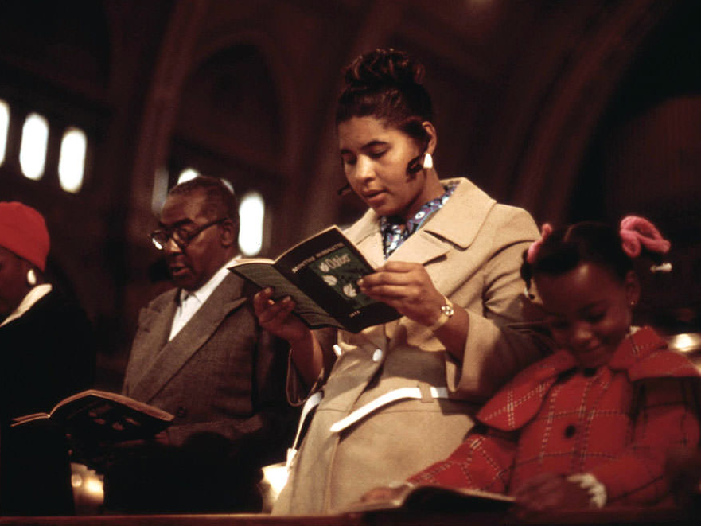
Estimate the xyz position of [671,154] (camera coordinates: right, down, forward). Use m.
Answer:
(3.84, -1.29, 11.63)

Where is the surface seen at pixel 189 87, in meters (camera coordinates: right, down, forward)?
(-1.64, -1.80, 9.92)

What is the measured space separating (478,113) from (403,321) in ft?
33.3

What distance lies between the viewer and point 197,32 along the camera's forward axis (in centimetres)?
932

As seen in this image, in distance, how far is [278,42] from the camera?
10237 mm

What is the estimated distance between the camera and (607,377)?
1.92 metres

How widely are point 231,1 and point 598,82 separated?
4667 mm

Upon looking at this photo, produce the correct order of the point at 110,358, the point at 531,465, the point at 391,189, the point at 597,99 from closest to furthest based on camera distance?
the point at 531,465
the point at 391,189
the point at 110,358
the point at 597,99

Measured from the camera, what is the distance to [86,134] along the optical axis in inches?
363

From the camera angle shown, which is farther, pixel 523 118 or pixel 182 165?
pixel 523 118

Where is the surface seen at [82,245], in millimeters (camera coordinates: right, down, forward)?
(-2458, -160, 8882)

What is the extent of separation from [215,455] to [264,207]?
7.94 m

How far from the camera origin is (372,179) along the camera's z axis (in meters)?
2.38

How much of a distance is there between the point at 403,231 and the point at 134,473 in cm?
110

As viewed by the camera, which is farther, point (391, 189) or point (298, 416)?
point (298, 416)

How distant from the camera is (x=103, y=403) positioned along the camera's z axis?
2632 mm

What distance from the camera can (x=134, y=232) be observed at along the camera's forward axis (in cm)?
896

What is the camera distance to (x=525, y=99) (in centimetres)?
1181

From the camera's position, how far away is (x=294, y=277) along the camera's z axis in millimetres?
2232

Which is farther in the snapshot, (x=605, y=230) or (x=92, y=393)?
(x=92, y=393)

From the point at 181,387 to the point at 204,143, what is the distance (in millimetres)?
7261

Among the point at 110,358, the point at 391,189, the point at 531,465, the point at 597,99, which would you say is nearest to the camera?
the point at 531,465

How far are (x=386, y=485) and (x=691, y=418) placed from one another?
64 cm
